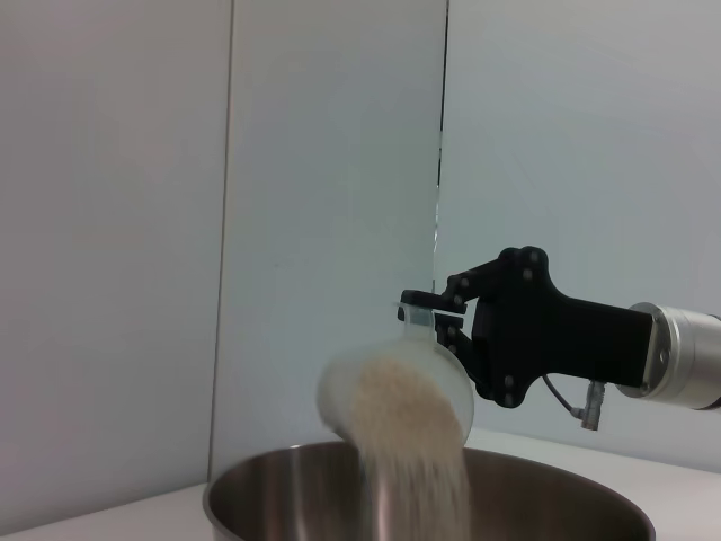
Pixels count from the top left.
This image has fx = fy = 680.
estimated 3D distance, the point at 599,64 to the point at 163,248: 561 millimeters.
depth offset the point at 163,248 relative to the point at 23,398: 88 millimeters.
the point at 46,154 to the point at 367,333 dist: 436 millimeters.
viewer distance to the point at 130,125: 565 millimeters.
